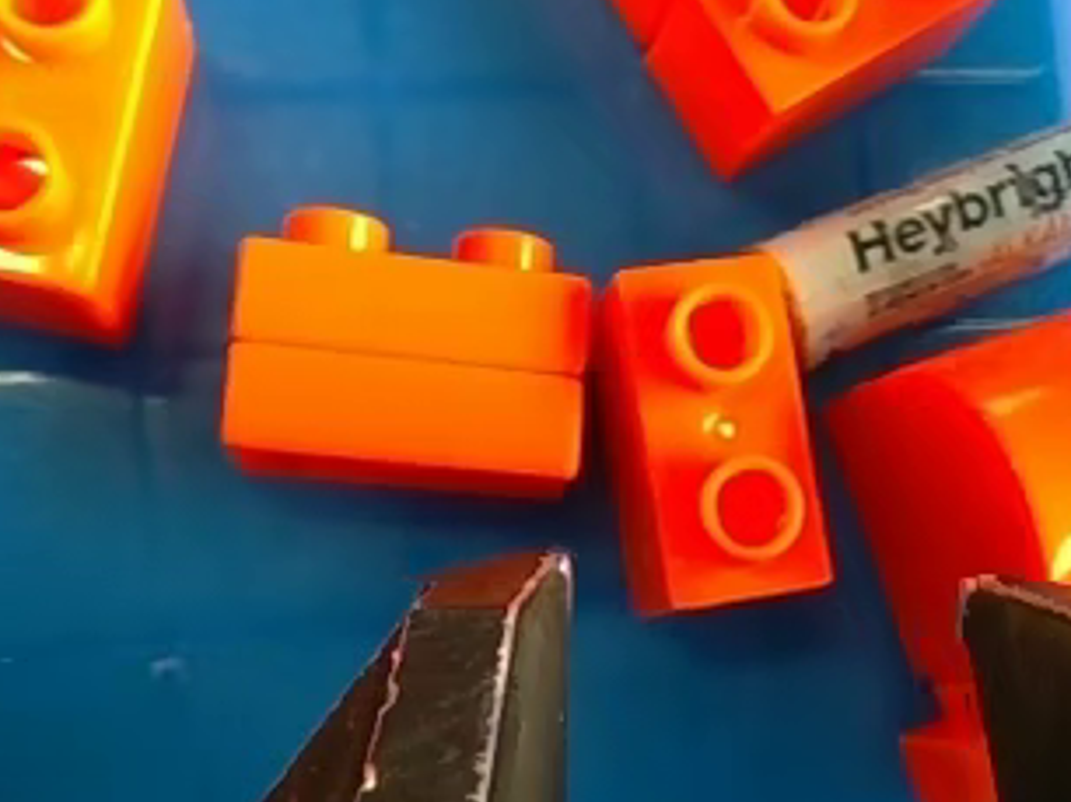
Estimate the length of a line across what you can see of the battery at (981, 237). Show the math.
Real span ~ 1.3 cm
Opposite edges: (952, 164), (1000, 284)
Span in pixels = sqrt((1000 - 952)**2 + (284 - 164)**2) = 129 px
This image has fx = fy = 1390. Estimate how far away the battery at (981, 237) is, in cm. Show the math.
Distance = focal length * real span / span in pixels = 1390 * 1.3 / 129 = 14.0 cm
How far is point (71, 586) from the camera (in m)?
0.128
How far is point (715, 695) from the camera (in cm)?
14.2
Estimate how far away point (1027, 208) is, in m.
0.143
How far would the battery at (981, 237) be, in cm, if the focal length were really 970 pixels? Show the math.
Distance = focal length * real span / span in pixels = 970 * 1.3 / 129 = 9.8 cm
